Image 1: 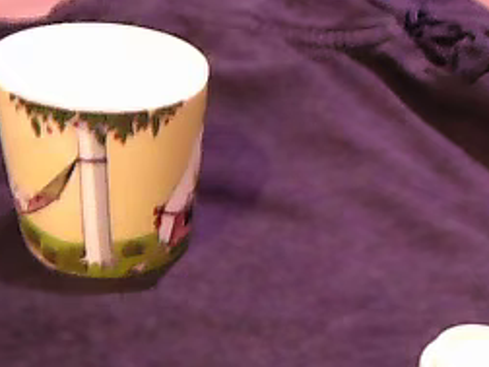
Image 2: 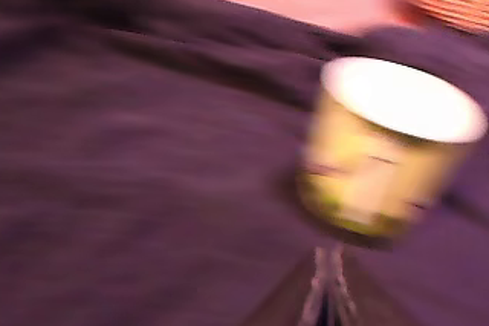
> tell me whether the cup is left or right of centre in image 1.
left
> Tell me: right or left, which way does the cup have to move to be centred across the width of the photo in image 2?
left
